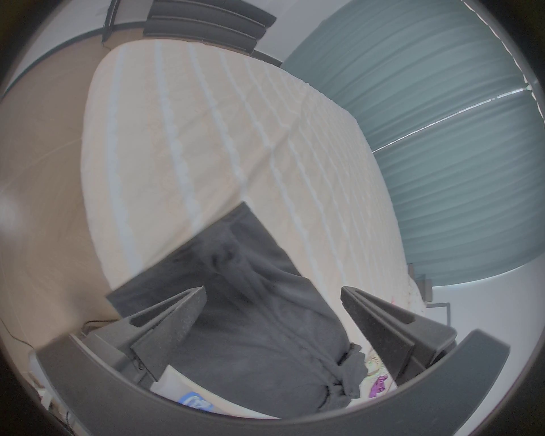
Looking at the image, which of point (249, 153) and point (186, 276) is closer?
point (186, 276)

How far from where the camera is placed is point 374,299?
0.217ft

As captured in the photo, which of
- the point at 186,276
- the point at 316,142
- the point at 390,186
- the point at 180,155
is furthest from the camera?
the point at 390,186

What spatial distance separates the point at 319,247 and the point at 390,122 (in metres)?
1.583

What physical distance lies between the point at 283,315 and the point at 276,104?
43.6cm

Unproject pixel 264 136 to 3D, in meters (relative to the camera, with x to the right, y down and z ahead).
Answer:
(-0.013, -0.152, 0.253)

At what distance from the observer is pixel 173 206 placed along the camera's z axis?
0.143 m

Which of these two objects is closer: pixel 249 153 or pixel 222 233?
pixel 222 233

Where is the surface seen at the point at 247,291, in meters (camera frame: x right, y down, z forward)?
(-0.027, 0.082, 0.154)

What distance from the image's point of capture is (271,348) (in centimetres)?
15.0

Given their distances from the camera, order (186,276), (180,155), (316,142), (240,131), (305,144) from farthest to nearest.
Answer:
1. (316,142)
2. (305,144)
3. (240,131)
4. (180,155)
5. (186,276)

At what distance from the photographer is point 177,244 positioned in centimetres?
13.8

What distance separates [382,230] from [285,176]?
606mm

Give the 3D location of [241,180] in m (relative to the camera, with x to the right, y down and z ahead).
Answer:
(-0.042, -0.052, 0.200)

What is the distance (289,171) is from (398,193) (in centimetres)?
154.3

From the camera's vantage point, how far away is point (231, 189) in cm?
18.8

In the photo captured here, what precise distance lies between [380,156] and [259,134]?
1.504 meters

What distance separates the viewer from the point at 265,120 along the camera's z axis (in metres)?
0.268

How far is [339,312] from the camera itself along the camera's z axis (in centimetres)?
27.2

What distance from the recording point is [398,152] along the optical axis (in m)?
1.045

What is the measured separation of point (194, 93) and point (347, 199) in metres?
0.434

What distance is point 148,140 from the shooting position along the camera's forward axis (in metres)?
0.132

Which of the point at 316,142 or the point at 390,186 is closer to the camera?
the point at 316,142
